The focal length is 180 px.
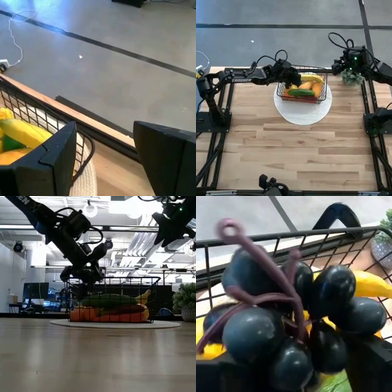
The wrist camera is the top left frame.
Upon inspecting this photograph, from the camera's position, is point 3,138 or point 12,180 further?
point 3,138

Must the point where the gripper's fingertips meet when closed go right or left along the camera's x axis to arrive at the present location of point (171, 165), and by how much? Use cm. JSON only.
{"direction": "right", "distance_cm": 2.3}

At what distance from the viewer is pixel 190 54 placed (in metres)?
1.995

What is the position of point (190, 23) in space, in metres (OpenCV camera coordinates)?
(1.219, -0.983, 2.378)

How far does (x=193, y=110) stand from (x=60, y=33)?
1736 mm

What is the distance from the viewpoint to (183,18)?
8.059 feet

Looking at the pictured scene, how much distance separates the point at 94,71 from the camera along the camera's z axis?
1.815 meters

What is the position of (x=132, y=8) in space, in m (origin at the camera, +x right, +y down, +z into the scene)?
(0.514, -1.337, 2.651)

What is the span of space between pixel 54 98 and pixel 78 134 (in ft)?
4.066

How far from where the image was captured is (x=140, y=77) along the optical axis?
1770 mm

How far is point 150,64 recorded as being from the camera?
188.8cm

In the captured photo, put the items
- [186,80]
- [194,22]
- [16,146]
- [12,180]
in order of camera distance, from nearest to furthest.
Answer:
[12,180] → [16,146] → [186,80] → [194,22]

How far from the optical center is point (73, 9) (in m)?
2.644

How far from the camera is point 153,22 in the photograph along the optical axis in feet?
7.871

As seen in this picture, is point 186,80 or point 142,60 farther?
point 142,60

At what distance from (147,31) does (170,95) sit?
3.438 ft

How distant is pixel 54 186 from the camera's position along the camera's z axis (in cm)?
6.0

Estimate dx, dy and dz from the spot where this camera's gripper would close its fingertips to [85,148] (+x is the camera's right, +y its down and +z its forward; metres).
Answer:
(-0.033, 0.089, 0.267)

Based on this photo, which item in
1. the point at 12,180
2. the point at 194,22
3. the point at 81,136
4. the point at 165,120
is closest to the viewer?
the point at 12,180

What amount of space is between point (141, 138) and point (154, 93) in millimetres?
1625

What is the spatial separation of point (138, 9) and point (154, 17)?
321 mm

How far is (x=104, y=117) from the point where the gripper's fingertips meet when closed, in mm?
1371

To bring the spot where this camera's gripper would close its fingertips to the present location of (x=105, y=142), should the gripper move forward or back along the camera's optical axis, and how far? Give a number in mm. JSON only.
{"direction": "forward", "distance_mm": 280}

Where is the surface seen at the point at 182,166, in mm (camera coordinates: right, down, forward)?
(29, 24, 63)

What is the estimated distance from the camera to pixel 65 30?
2.294 metres

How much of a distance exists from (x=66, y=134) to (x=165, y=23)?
2.686m

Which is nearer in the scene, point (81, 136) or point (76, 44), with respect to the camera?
point (81, 136)
